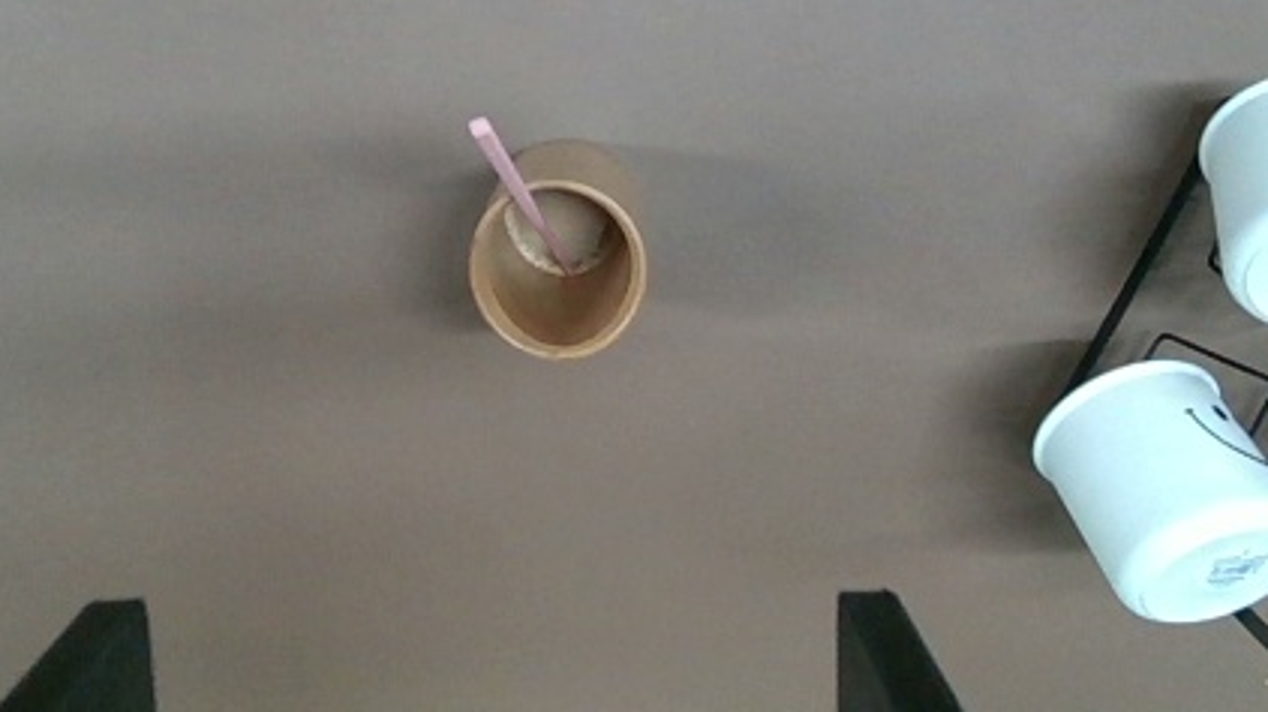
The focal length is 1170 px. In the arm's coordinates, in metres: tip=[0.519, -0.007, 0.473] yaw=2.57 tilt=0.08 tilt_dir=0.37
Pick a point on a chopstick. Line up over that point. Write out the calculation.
Chopstick: at (521, 193)
Where the gripper would land: (592, 138)
Offset right in the image ≈ -0.029 m
Offset up in the image ≈ -0.009 m
Image right, in the arm's axes = (cos(yaw), sin(yaw)) = (cos(2.57), sin(2.57)) = (-0.841, 0.541)
Image up, in the arm's axes = (-sin(yaw), cos(yaw)) = (-0.541, -0.841)
Move = offset right · image right + offset up · image up = -0.029 · (-0.841, 0.541) + (-0.009) · (-0.541, -0.841) = (0.029, -0.008) m
Goal = tip + move = (0.519, -0.007) + (0.029, -0.008) = (0.548, -0.015) m
Distance to move = √(0.029² + (-0.008)²) = 0.030 m
Lined up before moving (within 0.02 m)? 0.030 ≥ 0.02, so no
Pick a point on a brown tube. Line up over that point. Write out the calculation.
Brown tube: at (551, 277)
Where the gripper would land: (592, 138)
Offset right in the image ≈ -0.021 m
Offset up in the image ≈ -0.069 m
Image right, in the arm's axes = (cos(yaw), sin(yaw)) = (cos(2.57), sin(2.57)) = (-0.841, 0.541)
Image up, in the arm's axes = (-sin(yaw), cos(yaw)) = (-0.541, -0.841)
Move = offset right · image right + offset up · image up = -0.021 · (-0.841, 0.541) + (-0.069) · (-0.541, -0.841) = (0.055, 0.047) m
Goal = tip + move = (0.519, -0.007) + (0.055, 0.047) = (0.574, 0.040) m
Distance to move = √(0.055² + 0.047²) = 0.072 m
Lined up before moving (within 0.02 m)? 0.072 ≥ 0.02, so no
